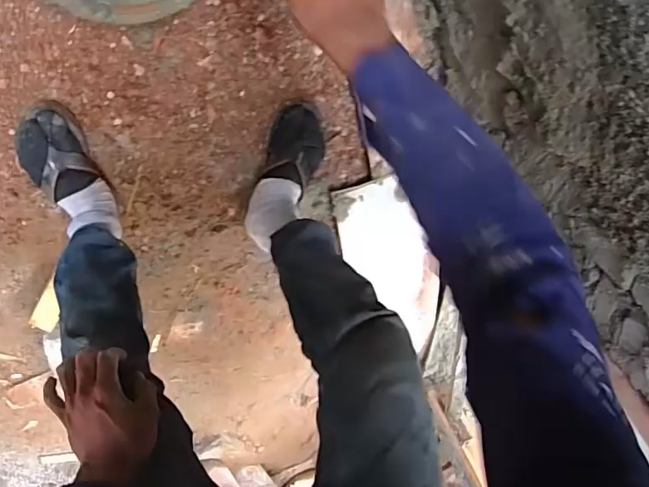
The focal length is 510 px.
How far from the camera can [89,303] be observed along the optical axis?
2.022 feet

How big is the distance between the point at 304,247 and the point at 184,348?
58.5cm

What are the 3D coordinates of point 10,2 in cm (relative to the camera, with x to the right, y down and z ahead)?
(-44.4, -35.5, 58.1)

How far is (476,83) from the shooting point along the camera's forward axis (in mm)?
817

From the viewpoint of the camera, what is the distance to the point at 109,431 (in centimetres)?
46.2

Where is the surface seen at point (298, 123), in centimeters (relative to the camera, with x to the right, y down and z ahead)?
(-4.1, -20.7, 87.6)

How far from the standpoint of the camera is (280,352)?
1327 millimetres

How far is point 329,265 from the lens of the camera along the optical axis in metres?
0.73

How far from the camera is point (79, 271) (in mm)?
665

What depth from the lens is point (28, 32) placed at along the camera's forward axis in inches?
24.50

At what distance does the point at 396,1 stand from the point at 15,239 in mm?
840

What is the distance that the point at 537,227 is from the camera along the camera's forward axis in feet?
1.10

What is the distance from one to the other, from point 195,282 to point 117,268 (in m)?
0.40

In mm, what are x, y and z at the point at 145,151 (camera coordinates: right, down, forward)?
(-313, -162, 847)

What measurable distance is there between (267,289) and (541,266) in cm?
88.7

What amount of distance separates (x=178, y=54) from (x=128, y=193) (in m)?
0.29

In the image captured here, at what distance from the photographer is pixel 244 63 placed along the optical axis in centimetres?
81.0

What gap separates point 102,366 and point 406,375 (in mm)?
338
